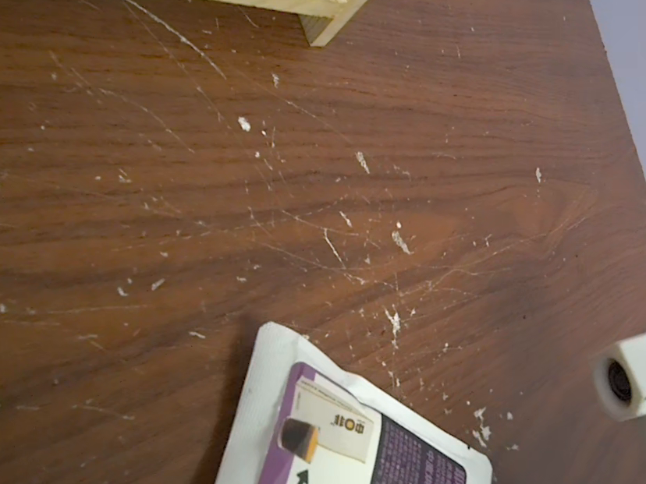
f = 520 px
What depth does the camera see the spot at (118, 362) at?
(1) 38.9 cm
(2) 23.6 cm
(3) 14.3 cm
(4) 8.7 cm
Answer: 3
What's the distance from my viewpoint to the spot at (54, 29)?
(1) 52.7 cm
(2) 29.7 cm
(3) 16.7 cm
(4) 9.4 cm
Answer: 3
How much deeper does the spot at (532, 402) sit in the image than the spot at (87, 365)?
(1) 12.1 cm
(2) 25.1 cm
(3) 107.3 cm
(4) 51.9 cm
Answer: 1
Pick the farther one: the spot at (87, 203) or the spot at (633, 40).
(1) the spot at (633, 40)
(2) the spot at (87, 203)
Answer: 1
